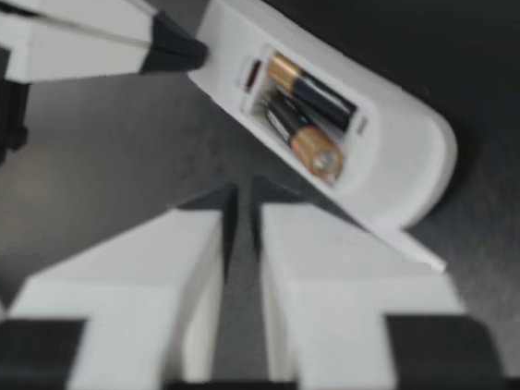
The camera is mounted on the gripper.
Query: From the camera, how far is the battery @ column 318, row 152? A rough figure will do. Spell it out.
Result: Twenty-two centimetres.
